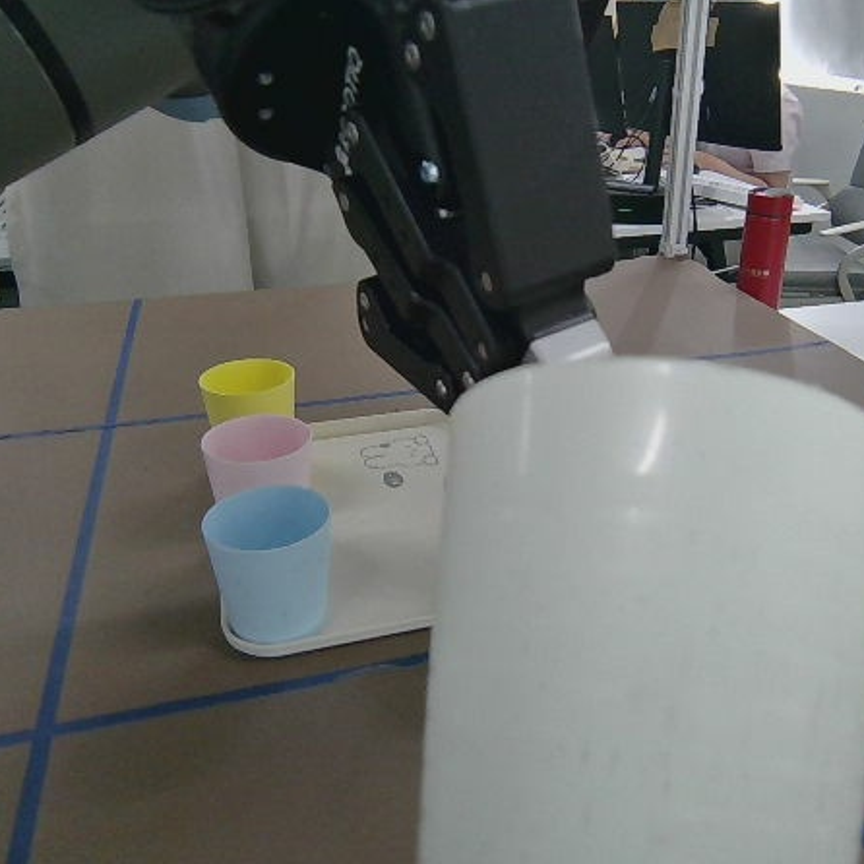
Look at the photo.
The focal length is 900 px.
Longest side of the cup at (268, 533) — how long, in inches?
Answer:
3.8 in
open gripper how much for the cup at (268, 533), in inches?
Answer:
2.6 in
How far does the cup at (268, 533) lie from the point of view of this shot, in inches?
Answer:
22.8 in
